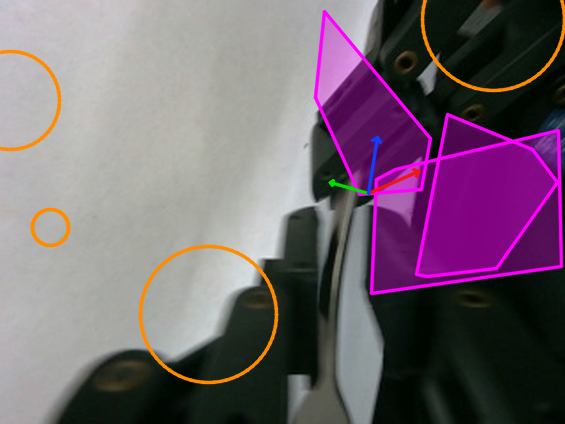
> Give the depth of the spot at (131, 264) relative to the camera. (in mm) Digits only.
159
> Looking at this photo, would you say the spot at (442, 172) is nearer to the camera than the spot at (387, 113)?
No
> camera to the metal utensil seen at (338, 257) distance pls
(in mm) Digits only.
96
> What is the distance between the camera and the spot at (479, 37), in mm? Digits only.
100
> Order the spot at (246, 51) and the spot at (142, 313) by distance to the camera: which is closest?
spot at (142, 313)
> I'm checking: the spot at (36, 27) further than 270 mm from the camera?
No
